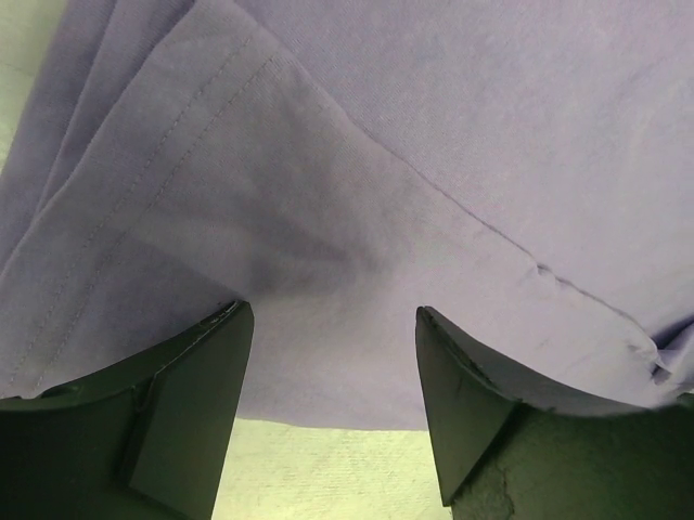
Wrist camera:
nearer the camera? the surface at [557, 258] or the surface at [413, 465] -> The surface at [557, 258]
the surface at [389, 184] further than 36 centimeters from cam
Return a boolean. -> False
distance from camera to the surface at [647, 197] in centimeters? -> Approx. 23.8 centimeters
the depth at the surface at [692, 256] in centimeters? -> Approx. 31.4 centimeters
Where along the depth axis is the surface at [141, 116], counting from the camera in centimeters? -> Approx. 10.4 centimeters
